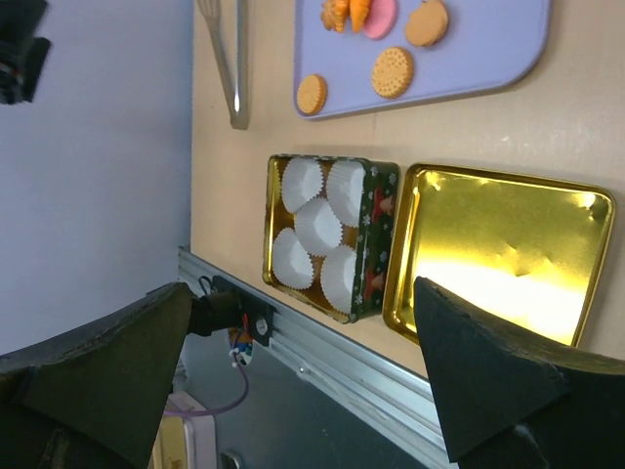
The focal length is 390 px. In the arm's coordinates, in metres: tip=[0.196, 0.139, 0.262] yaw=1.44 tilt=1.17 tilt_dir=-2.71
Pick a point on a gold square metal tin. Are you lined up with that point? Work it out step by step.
Gold square metal tin: at (515, 243)
Going straight down, the gripper lands at: (548, 264)
Error right in the image ≈ -0.024 m
Error up in the image ≈ 0.016 m
Image right, in the arm's axes = (cos(yaw), sin(yaw)) = (cos(1.44), sin(1.44)) = (0.130, 0.991)
Image up, in the arm's axes = (-sin(yaw), cos(yaw)) = (-0.991, 0.130)
Move = error right × image right + error up × image up = -0.024 × (0.130, 0.991) + 0.016 × (-0.991, 0.130) = (-0.019, -0.022) m
New position = tip + move = (0.196, 0.139) + (-0.019, -0.022) = (0.177, 0.117) m
Length of the move = √((-0.019)² + (-0.022)²) = 0.029 m
Lined up (within 0.02 m)? 0.029 ≥ 0.02, so no
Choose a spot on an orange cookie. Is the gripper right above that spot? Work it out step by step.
Orange cookie: at (394, 68)
Going straight down, the gripper lands at: (548, 264)
Error right in the image ≈ -0.125 m
Error up in the image ≈ 0.190 m
Image right, in the arm's axes = (cos(yaw), sin(yaw)) = (cos(1.44), sin(1.44)) = (0.130, 0.991)
Image up, in the arm's axes = (-sin(yaw), cos(yaw)) = (-0.991, 0.130)
Move = error right × image right + error up × image up = -0.125 × (0.130, 0.991) + 0.190 × (-0.991, 0.130) = (-0.205, -0.099) m
New position = tip + move = (0.196, 0.139) + (-0.205, -0.099) = (-0.009, 0.040) m
Length of the move = √((-0.205)² + (-0.099)²) = 0.228 m
Lined up (within 0.02 m)? 0.228 ≥ 0.02, so no
